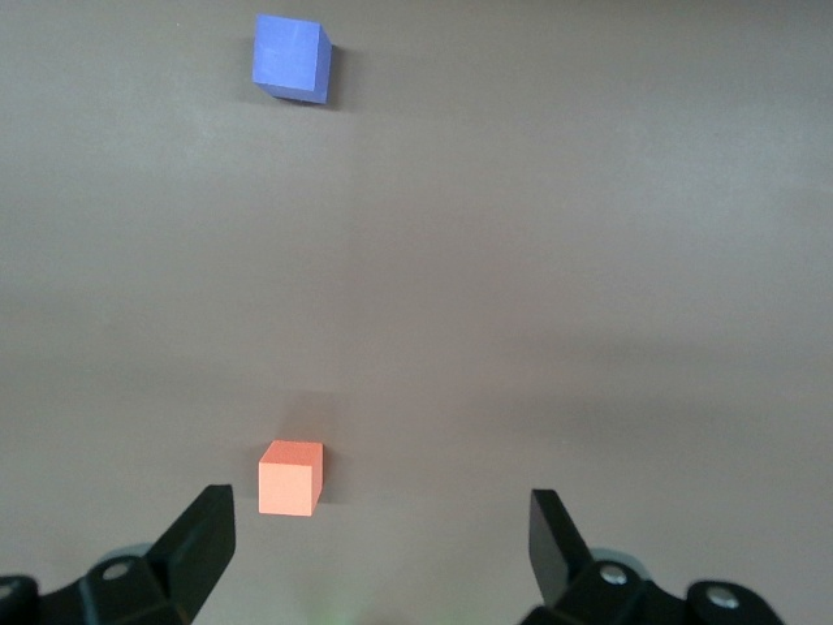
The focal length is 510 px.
Based on this photo, what's the distance between the orange block at pixel (290, 479) and the purple block at pixel (290, 59)? Roughly is fine.
43cm

Is the breadth of the orange block at pixel (290, 479) smaller than 4cm?
no

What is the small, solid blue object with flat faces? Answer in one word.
Cube

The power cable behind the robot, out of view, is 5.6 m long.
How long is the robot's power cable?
5.6 m

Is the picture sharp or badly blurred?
Fairly sharp

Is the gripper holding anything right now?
No, it's empty

